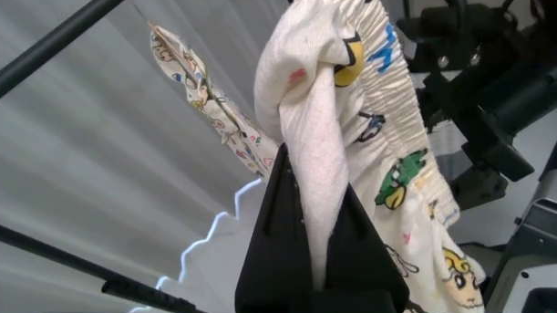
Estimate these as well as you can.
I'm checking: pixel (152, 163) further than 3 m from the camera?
nope
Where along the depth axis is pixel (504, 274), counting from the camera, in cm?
That's 37.3 cm.
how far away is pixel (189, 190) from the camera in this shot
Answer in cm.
I'd say 138.9 cm.
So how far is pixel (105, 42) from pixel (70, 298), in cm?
Approximately 104.0 cm.
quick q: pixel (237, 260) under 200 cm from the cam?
yep
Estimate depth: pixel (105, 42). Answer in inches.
Its depth is about 37.5 in.
